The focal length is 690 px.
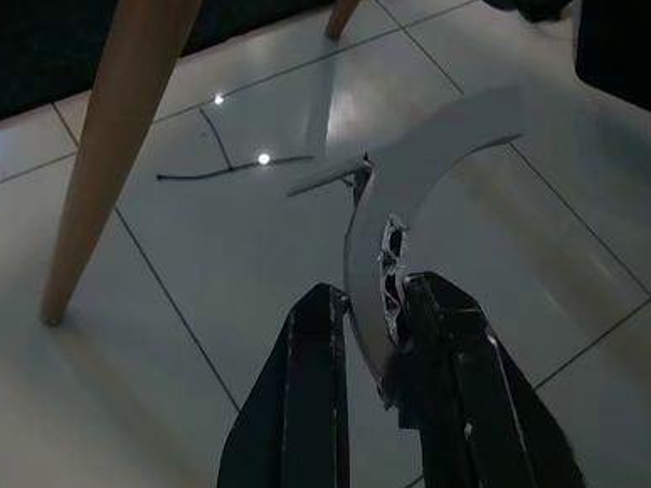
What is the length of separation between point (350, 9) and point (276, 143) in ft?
0.753

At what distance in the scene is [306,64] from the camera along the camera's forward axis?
1.098m

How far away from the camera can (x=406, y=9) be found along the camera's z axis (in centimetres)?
120.0

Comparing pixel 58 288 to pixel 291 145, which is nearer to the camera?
pixel 58 288

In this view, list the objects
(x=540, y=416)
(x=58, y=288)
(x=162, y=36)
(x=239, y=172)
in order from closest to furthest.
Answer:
(x=540, y=416) → (x=162, y=36) → (x=58, y=288) → (x=239, y=172)

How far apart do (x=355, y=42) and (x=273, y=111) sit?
8.51 inches

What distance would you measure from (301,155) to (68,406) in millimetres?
466

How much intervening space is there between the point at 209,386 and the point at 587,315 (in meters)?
0.514

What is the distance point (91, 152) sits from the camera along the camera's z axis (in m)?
0.492

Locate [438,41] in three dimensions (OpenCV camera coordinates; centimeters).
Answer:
(19.5, -35.3, 117.7)

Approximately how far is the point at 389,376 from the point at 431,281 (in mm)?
16

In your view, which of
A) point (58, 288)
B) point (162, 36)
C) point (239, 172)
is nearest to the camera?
point (162, 36)

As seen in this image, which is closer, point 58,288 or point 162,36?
point 162,36

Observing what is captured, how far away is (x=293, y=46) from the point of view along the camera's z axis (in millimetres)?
1113

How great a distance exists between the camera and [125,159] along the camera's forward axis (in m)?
0.499

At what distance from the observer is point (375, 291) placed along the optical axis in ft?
0.341

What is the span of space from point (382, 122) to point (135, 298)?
471 mm

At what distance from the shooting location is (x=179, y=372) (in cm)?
79.7

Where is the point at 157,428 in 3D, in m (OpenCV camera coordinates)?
(-0.186, 0.202, 0.762)

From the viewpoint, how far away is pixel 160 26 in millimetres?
398

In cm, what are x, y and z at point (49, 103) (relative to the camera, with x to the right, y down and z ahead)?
(-39.6, -20.2, 96.2)

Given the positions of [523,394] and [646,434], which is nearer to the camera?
[523,394]

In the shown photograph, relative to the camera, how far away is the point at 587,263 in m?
0.989
